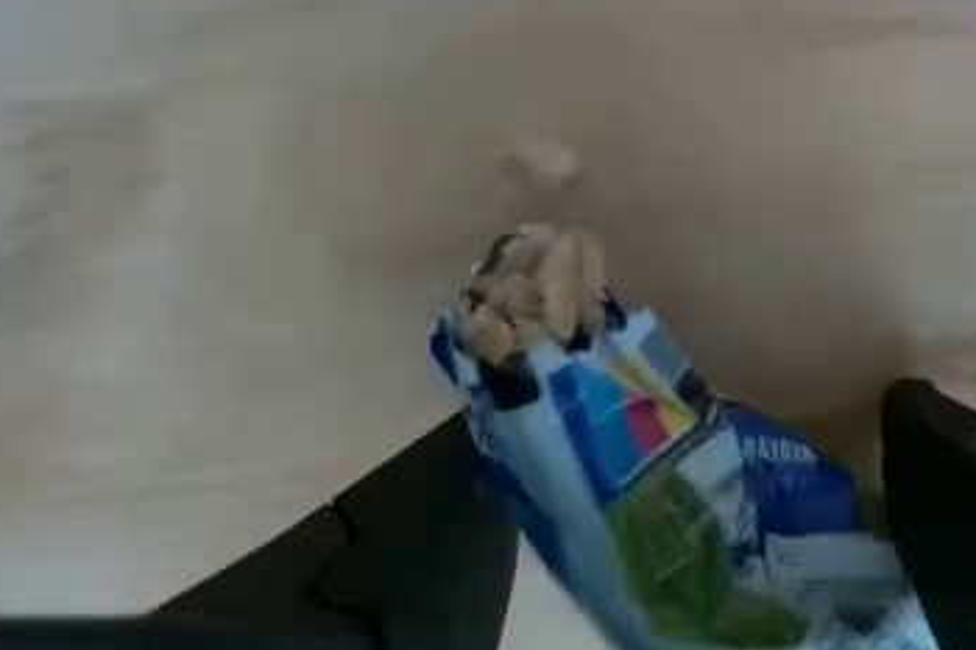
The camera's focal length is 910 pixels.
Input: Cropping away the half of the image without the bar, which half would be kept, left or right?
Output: right
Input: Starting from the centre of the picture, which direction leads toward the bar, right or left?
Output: right
